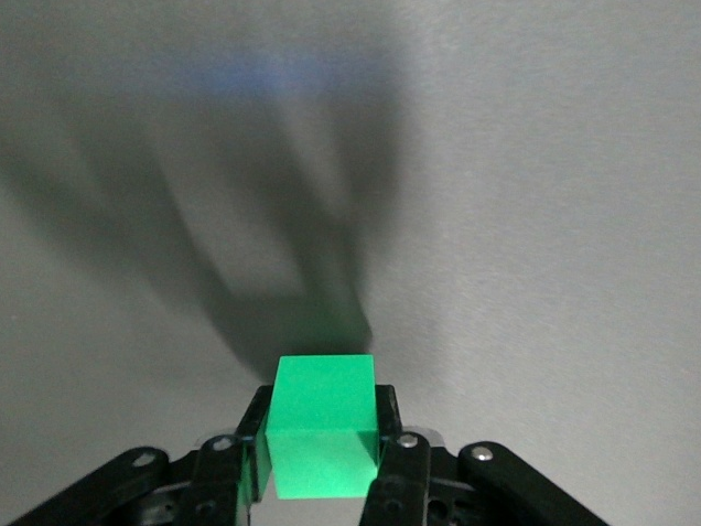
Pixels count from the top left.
Depth to the green cube at (322, 422), please. ~13.5 centimeters
distance from camera to the point at (675, 50)? ~11.5 centimeters
If you measured from the camera, how much farther would the point at (118, 345) be than the point at (161, 86)? ~4.3 centimeters
If I'm looking through this camera, how far away is the point at (558, 265)? ~14.8 centimeters
Depth check: is the point at (340, 167) in front of the point at (147, 349) from the camera's point of view? yes
Estimate depth: the point at (2, 274). ~14.3 centimeters
What's the as-the-crow-flies distance from the point at (340, 167) to the point at (558, 265)? ~8.3 centimeters
